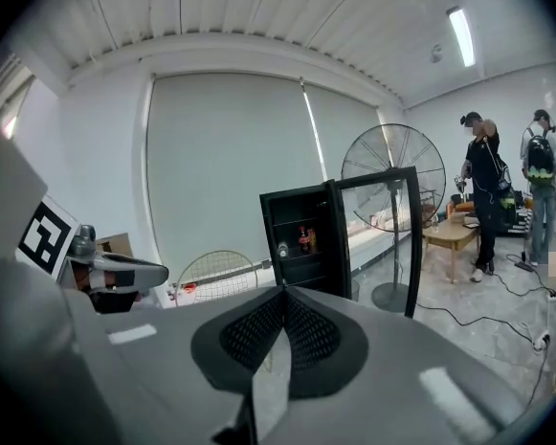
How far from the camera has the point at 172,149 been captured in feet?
3.37

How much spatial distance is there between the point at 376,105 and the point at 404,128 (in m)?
2.20

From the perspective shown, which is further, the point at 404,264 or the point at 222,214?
the point at 222,214

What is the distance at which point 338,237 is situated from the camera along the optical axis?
677mm

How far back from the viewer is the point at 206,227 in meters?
1.17

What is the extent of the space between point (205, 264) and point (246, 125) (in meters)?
1.36

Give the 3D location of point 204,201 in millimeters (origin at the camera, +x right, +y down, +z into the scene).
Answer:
(-635, -177, 1156)

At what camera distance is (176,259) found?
109.9 cm

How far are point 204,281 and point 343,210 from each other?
4.218ft

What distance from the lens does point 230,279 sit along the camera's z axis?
49.56 inches

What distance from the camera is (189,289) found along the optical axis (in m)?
1.15

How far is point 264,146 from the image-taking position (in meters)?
1.29

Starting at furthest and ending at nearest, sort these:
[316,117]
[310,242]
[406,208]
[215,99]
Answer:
1. [316,117]
2. [215,99]
3. [310,242]
4. [406,208]

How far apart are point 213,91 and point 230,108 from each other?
11.51 inches

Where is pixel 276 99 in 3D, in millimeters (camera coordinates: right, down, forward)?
(-34, -1377, 1292)

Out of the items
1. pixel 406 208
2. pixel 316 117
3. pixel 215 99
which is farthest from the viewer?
pixel 316 117

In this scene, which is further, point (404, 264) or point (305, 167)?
point (305, 167)

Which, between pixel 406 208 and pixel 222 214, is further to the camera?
pixel 222 214

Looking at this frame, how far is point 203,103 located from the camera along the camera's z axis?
1.06 meters

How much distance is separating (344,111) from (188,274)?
2760mm

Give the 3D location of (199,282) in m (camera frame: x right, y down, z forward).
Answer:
(-0.721, 0.557, 1.186)

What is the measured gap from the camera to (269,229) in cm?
71.0

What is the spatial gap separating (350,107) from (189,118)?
2185mm
